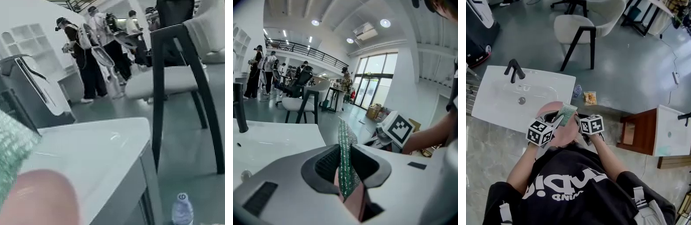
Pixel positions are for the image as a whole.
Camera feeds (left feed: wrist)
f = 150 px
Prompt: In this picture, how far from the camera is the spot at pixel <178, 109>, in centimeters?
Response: 138.8

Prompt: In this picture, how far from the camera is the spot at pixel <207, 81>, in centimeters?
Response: 52.0

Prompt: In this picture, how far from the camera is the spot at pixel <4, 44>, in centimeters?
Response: 224.1

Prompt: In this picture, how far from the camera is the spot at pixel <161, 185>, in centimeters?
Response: 66.5

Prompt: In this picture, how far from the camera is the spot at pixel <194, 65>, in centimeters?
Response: 51.1

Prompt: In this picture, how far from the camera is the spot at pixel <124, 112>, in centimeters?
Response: 189.6

